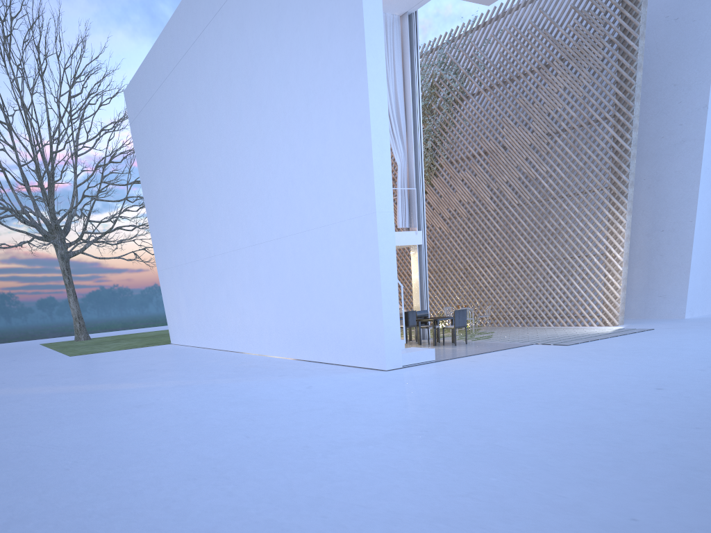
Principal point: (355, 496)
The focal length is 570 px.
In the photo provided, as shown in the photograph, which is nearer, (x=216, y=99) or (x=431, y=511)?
(x=431, y=511)

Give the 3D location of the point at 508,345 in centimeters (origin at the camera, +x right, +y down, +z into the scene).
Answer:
(176, -173, 657)

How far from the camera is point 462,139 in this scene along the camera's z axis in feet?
28.2

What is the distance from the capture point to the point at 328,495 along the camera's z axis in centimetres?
235

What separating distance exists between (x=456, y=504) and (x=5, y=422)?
162 inches

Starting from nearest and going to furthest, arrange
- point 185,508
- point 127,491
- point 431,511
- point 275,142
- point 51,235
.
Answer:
point 431,511, point 185,508, point 127,491, point 275,142, point 51,235

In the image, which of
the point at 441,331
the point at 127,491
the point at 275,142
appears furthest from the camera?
the point at 441,331

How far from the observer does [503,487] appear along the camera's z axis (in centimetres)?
226

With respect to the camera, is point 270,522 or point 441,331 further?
point 441,331

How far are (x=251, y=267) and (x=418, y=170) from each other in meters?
2.47

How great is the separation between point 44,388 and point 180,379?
1660 millimetres

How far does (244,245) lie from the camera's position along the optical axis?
7.49 meters

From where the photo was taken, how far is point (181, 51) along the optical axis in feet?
25.1

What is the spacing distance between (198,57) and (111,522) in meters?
7.63

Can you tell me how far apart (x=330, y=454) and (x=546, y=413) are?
1.36m

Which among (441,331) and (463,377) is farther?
(441,331)

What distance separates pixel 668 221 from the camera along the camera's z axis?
25.1ft

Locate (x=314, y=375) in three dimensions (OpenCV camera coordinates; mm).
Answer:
(-401, -1188, 5639)

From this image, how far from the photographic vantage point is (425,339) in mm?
7981

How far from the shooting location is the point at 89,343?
14.5 metres

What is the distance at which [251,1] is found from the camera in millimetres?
5879

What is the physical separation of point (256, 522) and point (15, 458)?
83.9 inches

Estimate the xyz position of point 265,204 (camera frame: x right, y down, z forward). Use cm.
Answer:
(-106, -344, 672)
